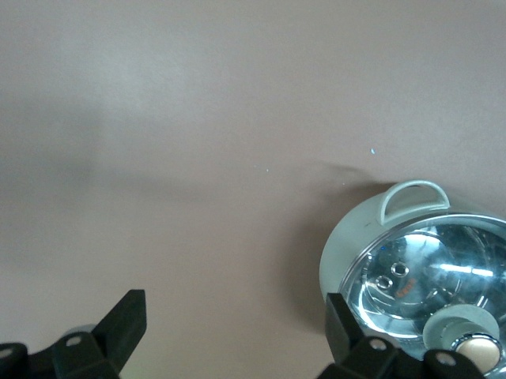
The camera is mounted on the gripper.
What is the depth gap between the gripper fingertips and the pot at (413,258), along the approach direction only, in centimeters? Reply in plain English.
Looking down the gripper's axis, the fingertips are behind the pot at (413,258) by 25.1 cm.

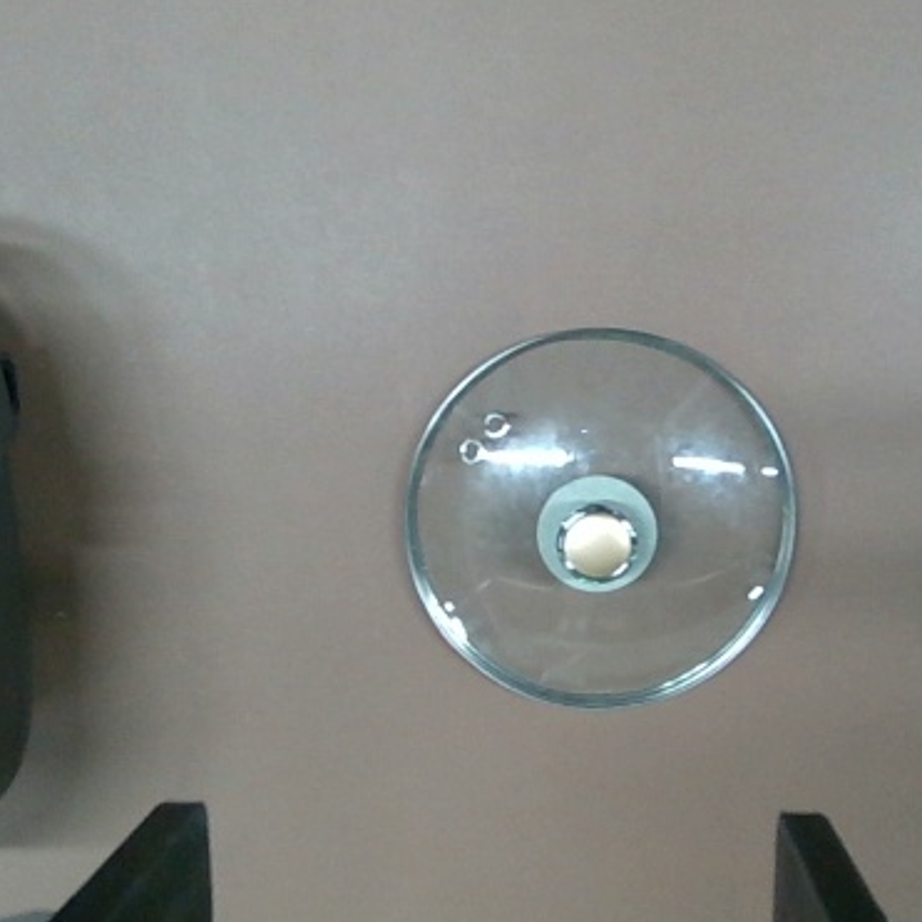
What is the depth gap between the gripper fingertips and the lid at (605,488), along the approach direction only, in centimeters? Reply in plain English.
Looking down the gripper's axis, the fingertips are behind the lid at (605,488) by 41.7 cm.

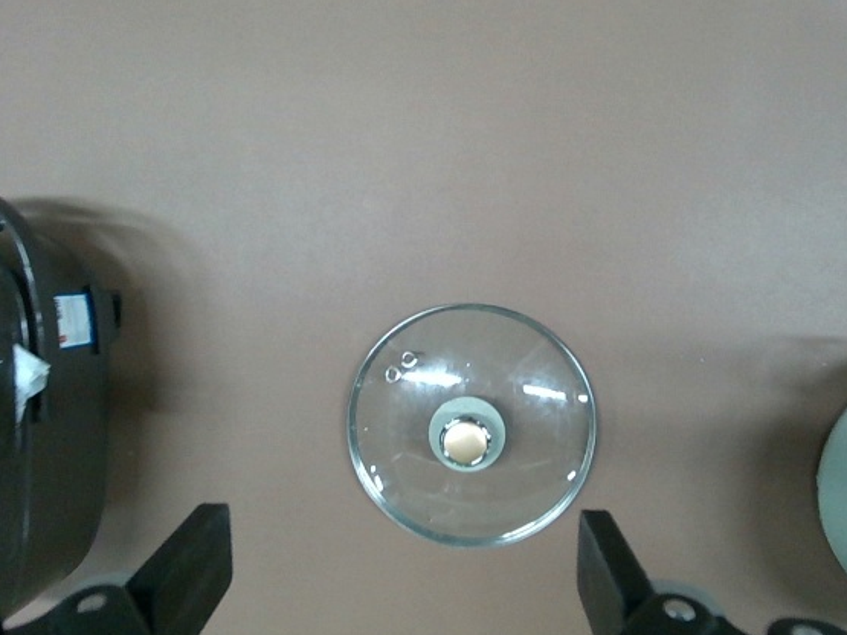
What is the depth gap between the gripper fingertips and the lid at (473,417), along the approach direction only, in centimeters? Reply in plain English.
Looking down the gripper's axis, the fingertips are behind the lid at (473,417) by 37.7 cm.

